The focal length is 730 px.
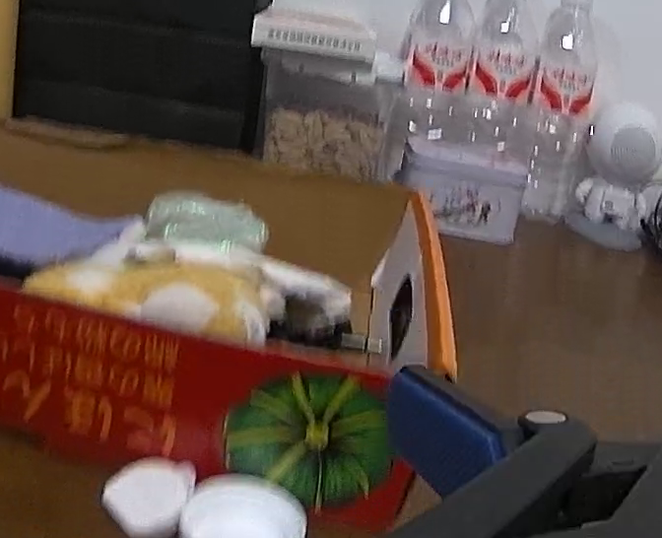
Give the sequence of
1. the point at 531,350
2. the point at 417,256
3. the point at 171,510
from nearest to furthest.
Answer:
1. the point at 171,510
2. the point at 417,256
3. the point at 531,350

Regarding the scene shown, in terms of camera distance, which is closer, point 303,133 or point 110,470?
point 110,470

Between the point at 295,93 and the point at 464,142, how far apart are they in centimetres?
17.0

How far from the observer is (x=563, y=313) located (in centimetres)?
49.6

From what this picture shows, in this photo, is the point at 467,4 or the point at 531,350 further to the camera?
the point at 467,4

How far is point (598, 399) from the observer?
0.387 metres

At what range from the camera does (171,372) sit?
0.768ft

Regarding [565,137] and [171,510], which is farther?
[565,137]

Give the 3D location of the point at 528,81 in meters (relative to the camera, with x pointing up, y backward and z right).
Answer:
(0.167, -0.650, 0.189)

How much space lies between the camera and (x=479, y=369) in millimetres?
397

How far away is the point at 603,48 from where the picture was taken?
2.248ft

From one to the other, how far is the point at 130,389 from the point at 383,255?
0.794 ft

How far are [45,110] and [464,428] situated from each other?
1.944 feet

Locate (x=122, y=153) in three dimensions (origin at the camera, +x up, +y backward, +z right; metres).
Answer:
(0.072, -0.440, -0.129)

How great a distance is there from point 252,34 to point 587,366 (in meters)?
0.339

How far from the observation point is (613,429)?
36.0 cm

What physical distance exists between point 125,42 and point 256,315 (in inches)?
16.18

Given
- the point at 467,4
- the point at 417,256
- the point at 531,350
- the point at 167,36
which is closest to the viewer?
the point at 417,256

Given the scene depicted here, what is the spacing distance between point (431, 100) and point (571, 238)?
0.605 ft

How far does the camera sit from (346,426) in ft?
0.777

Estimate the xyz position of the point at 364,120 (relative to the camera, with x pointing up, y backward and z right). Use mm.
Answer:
(119, -591, 29)

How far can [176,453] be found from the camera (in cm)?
24.8

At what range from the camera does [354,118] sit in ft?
1.937
